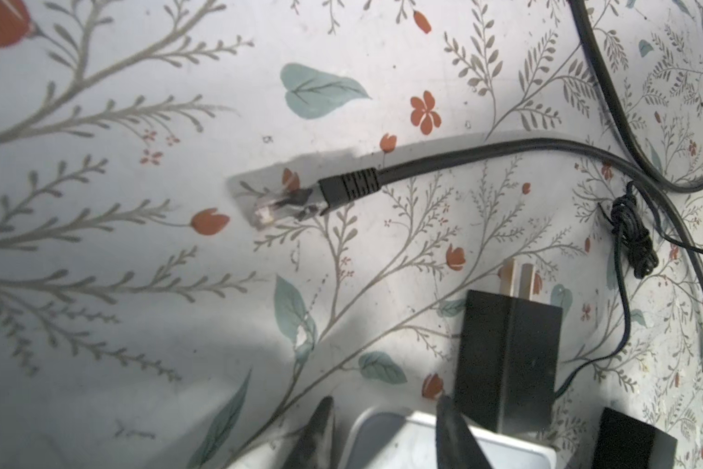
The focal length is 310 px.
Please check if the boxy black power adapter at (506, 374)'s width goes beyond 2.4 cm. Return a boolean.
True
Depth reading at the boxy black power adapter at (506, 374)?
11.9 cm.
